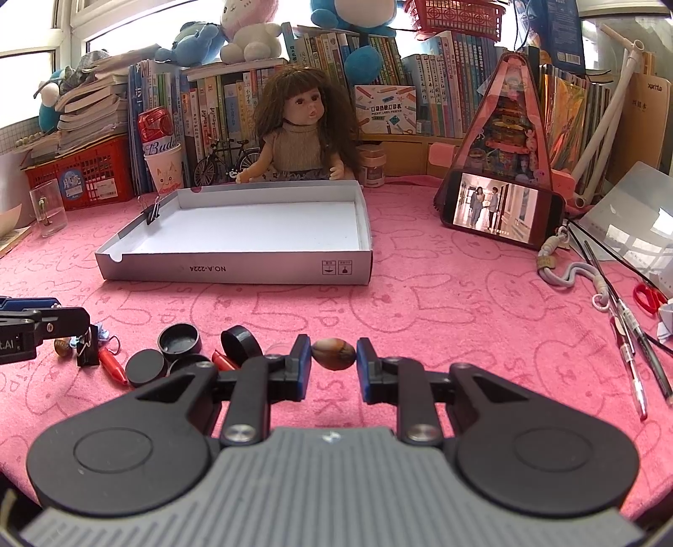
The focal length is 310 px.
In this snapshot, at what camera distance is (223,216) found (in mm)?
439

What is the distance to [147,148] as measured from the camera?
48.7 centimetres

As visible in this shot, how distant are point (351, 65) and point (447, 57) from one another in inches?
7.51

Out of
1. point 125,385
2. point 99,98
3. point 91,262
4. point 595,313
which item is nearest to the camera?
point 125,385

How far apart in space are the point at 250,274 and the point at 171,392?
21.2 cm

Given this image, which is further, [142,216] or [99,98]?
[99,98]

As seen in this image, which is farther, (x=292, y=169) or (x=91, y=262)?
(x=292, y=169)

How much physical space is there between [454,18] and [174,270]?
674 mm

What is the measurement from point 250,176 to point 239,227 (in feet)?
0.444

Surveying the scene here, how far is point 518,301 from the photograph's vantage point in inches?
10.09

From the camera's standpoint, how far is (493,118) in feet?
1.128

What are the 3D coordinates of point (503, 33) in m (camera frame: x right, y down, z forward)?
(0.393, -0.542, 0.486)

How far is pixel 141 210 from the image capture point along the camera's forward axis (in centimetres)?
51.3

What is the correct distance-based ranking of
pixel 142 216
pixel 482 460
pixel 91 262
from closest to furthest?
pixel 482 460
pixel 91 262
pixel 142 216

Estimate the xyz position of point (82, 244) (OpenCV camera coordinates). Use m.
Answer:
(-0.405, -0.038, 0.386)

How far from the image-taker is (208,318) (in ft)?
0.812

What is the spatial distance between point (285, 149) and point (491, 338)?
1.416 ft

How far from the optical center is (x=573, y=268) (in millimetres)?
294

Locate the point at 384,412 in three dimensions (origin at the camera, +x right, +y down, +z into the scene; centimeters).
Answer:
(3.1, 8.7, 17.2)

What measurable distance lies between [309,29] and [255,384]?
67.1cm

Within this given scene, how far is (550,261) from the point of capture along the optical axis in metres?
0.284

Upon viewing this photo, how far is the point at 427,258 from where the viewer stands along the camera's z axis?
329 mm

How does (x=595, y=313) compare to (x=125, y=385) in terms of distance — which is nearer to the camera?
(x=125, y=385)
